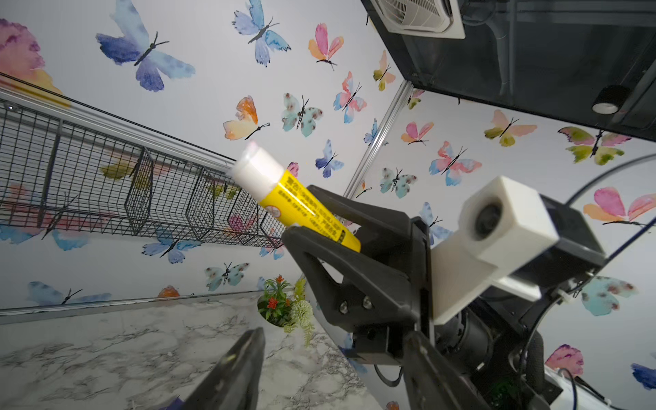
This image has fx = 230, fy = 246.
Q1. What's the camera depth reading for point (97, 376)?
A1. 43.1 cm

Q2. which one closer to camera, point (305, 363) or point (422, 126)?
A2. Point (305, 363)

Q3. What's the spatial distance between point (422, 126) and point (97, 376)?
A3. 104.0 cm

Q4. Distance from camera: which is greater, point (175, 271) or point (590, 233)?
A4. Point (175, 271)

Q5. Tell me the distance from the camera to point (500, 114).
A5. 69.5 cm

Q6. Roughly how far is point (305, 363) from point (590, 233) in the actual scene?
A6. 79.6 cm

